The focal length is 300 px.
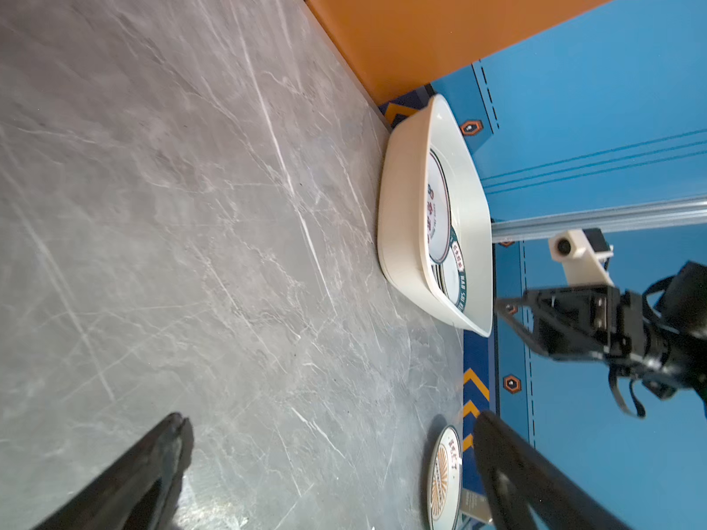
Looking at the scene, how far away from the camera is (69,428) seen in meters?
0.158

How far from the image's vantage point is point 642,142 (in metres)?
0.592

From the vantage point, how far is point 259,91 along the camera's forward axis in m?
0.288

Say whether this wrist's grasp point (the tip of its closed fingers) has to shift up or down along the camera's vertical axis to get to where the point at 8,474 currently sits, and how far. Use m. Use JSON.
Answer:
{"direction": "down", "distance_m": 0.050}

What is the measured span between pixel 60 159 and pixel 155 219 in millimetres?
58

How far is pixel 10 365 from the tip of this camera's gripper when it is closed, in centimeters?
17.5

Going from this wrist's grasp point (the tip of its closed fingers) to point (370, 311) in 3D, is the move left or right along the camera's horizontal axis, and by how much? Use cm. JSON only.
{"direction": "right", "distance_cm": 3.0}

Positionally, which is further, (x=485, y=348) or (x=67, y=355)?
(x=485, y=348)

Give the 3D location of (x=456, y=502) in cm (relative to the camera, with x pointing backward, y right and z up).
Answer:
(-66.0, 21.6, -47.4)

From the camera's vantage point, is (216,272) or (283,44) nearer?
(216,272)

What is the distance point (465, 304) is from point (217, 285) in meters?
0.633

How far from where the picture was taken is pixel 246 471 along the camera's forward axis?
254mm

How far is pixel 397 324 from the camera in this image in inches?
20.36

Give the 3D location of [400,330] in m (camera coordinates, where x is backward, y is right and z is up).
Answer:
(-0.524, 0.079, -0.106)

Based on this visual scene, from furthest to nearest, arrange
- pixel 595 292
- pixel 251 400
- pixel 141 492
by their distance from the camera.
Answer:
pixel 595 292 > pixel 251 400 > pixel 141 492

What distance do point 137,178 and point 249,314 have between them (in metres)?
0.133

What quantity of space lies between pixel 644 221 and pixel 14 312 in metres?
1.094

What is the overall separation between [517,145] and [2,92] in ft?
2.355

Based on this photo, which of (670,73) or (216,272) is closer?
(216,272)

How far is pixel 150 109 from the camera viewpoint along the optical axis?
7.96 inches

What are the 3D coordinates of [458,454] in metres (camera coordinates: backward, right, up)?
(-0.694, 0.232, -0.399)

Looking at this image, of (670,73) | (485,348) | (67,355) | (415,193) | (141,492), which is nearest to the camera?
(141,492)

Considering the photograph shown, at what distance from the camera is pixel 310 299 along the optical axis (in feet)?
1.098

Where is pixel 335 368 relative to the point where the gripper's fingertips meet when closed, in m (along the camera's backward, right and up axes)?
(-0.272, -0.016, -0.070)

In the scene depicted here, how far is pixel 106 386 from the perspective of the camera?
0.173 metres

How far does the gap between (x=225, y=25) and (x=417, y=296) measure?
0.395 m

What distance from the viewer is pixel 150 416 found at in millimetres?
193
